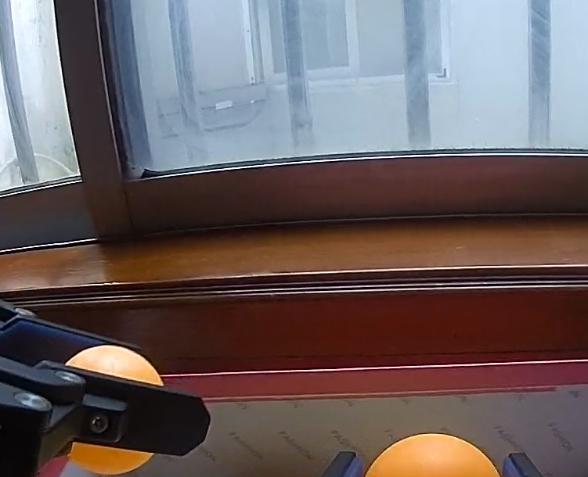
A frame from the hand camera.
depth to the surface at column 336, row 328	14 inches
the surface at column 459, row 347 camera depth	14 inches
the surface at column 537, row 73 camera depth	20 inches
